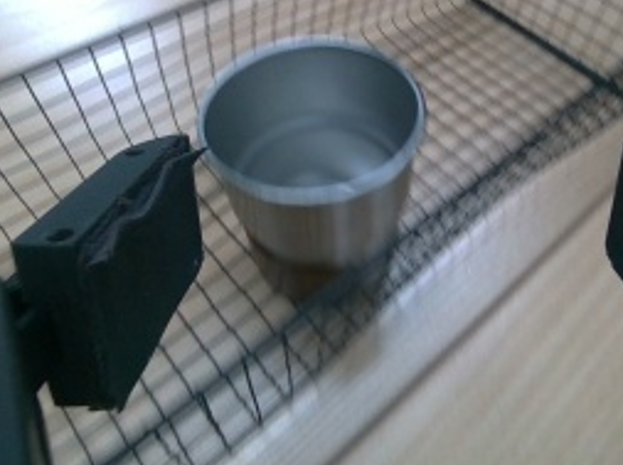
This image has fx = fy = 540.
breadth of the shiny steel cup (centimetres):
7.6
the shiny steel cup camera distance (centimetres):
23.1
